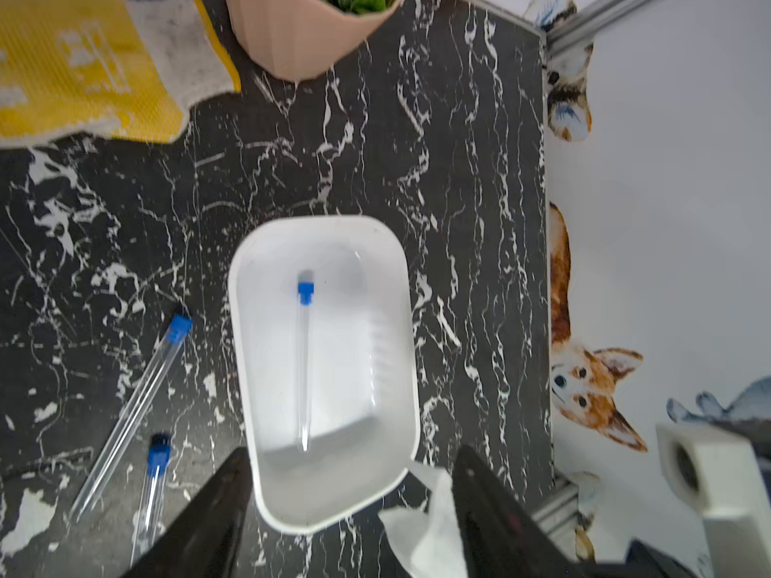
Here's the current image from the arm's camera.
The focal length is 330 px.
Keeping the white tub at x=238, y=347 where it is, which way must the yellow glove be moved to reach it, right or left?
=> right
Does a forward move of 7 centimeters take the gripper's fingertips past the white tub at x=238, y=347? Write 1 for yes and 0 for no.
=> 0
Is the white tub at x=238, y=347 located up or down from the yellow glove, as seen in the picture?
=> down
